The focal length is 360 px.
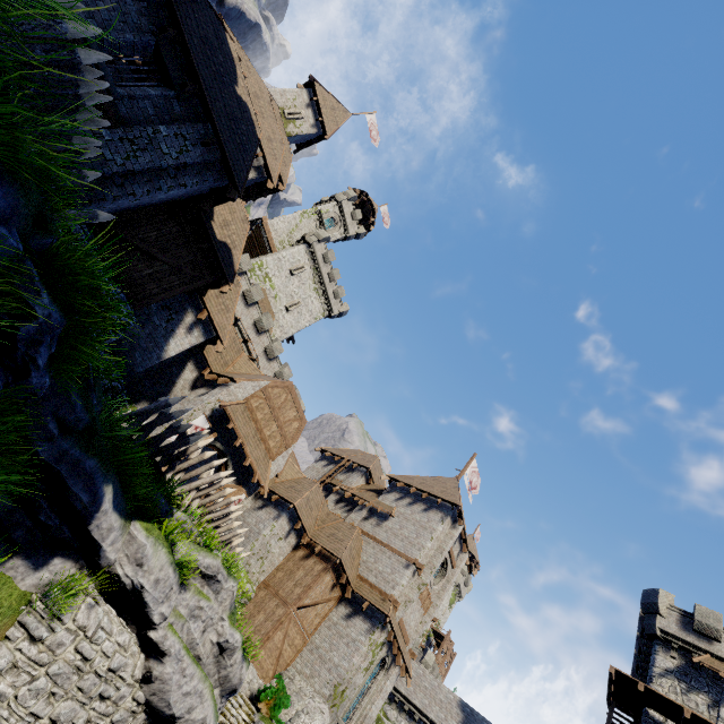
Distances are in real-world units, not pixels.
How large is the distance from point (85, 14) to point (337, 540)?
25820 mm

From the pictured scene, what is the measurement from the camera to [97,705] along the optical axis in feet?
27.5

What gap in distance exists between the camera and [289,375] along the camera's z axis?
39.1 metres

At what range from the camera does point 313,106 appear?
1103 inches

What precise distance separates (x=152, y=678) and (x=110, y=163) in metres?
13.3

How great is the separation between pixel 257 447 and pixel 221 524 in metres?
5.84

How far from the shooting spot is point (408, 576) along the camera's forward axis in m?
23.7

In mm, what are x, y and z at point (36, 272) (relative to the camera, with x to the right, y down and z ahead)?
(-3173, -877, 3531)

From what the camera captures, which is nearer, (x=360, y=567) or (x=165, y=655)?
(x=165, y=655)

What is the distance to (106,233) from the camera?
11.9 metres

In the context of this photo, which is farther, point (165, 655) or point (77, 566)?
point (165, 655)

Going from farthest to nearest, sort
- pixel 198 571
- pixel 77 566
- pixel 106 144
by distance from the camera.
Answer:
pixel 198 571 → pixel 106 144 → pixel 77 566

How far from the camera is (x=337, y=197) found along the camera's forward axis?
5219cm

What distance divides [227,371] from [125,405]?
5761mm

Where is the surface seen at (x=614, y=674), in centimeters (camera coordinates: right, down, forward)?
(1559, 1929, 2233)

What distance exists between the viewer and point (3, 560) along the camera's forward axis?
6461 mm

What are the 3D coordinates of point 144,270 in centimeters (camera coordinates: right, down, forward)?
(-775, -324, 1288)

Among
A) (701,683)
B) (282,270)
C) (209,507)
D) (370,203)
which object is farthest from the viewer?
(370,203)

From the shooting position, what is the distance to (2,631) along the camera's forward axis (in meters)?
6.84

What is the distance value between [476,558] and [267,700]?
58.2 meters

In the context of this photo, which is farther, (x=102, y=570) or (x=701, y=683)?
(x=701, y=683)

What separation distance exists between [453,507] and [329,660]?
41.5 feet

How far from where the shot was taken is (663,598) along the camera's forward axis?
84.5ft
